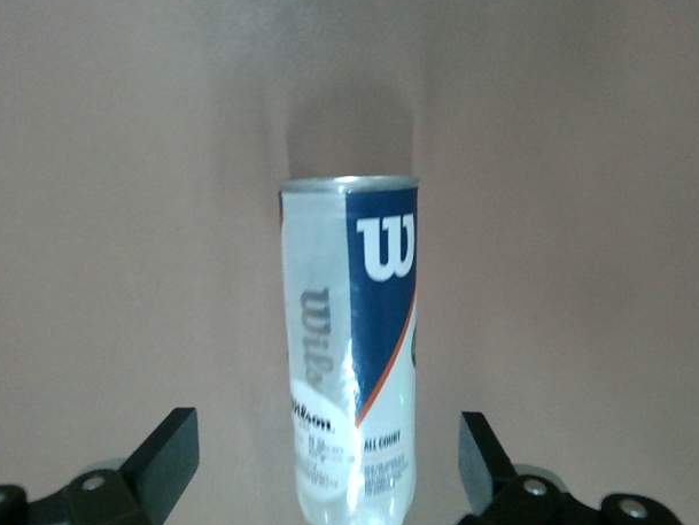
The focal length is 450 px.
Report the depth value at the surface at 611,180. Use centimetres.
29.1 cm, roughly.
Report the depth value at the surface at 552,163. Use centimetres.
28.6 cm, roughly.
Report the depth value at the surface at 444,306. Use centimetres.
30.1 cm, roughly.
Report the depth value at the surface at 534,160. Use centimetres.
28.5 cm, roughly.
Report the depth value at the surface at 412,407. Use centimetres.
25.1 cm, roughly.
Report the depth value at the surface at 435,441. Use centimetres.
32.2 cm, roughly.
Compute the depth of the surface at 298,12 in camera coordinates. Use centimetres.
Around 25.8 cm.
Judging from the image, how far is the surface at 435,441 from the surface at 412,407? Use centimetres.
Roughly 9.0 cm in a straight line.
